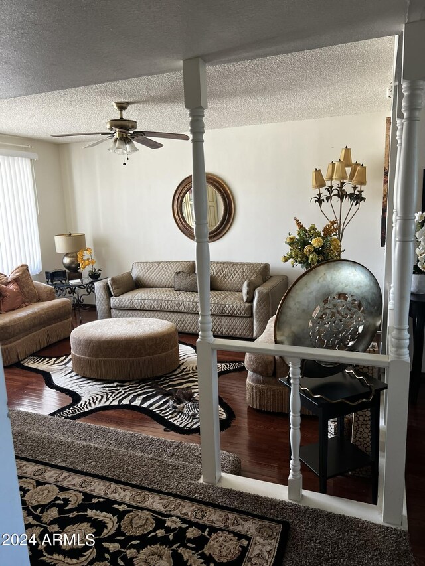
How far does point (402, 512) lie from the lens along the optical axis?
5.91 feet

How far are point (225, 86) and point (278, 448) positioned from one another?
111 inches

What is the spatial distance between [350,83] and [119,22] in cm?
257

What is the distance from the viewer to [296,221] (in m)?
3.75

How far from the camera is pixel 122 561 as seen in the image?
5.33 feet

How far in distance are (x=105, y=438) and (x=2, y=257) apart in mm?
3921

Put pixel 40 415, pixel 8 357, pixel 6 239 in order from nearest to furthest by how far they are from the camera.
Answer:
1. pixel 40 415
2. pixel 8 357
3. pixel 6 239

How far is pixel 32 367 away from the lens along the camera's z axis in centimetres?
444

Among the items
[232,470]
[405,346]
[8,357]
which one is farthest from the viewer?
[8,357]

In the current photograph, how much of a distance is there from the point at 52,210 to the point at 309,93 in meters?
4.44

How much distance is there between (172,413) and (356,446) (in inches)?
57.7

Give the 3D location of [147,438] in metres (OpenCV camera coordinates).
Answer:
(-0.40, 0.97, 2.64)

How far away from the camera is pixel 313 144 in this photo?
5289 millimetres

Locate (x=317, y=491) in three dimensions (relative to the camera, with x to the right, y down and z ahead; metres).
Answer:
(0.58, 1.15, 2.35)

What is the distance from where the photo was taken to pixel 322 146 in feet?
17.2

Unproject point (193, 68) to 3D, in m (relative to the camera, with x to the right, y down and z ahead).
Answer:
(-0.09, -0.97, 1.93)

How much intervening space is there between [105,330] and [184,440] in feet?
5.31

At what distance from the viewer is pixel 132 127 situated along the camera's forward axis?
12.3 feet

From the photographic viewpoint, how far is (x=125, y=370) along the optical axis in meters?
3.94

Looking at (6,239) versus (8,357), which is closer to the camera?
(8,357)

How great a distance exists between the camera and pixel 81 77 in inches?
87.6

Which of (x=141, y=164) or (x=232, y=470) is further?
(x=141, y=164)

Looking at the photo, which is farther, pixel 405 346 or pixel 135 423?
pixel 135 423
